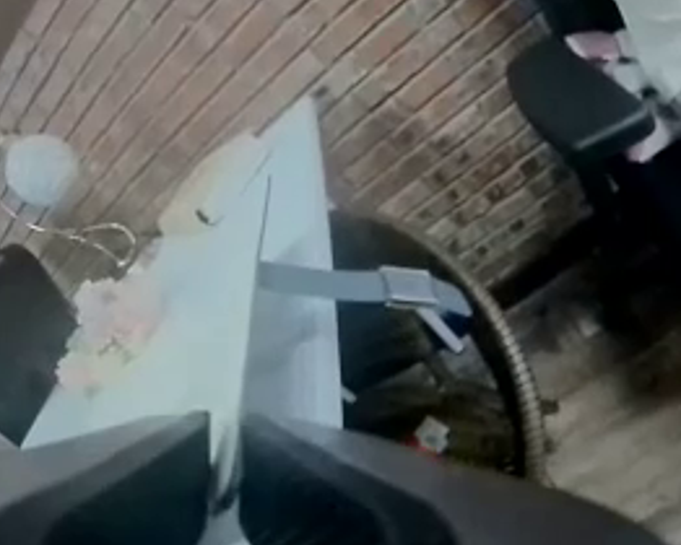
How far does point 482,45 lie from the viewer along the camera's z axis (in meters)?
0.68

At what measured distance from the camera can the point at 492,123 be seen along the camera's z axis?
2.552 ft

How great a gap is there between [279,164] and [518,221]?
2.149 feet

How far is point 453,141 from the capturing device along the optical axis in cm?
79.3

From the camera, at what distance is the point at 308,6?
60.7 centimetres

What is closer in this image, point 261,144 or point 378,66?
point 261,144

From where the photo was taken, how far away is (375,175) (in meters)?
0.82

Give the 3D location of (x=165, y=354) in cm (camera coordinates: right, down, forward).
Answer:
(-16.1, 8.1, 34.3)

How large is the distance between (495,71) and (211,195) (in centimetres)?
60.1

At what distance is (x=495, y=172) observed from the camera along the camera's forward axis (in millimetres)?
844

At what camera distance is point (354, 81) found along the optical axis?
700 millimetres

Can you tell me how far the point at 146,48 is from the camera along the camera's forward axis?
0.60 meters

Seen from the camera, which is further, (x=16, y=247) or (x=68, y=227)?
(x=68, y=227)

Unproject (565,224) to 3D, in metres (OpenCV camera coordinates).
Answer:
(0.555, -0.104, 0.948)

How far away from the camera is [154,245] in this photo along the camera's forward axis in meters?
0.69

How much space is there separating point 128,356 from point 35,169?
16.15 inches

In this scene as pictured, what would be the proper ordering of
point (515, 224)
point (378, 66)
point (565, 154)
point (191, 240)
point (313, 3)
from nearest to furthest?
1. point (565, 154)
2. point (191, 240)
3. point (313, 3)
4. point (378, 66)
5. point (515, 224)

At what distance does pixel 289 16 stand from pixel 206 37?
0.16m

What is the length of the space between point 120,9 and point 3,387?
740mm

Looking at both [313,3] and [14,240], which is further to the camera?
[14,240]

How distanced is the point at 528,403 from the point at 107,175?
2.813 ft

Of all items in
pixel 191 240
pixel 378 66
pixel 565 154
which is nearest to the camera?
pixel 565 154

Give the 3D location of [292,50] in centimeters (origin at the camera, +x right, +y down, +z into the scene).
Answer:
(-7.3, -40.7, 65.0)
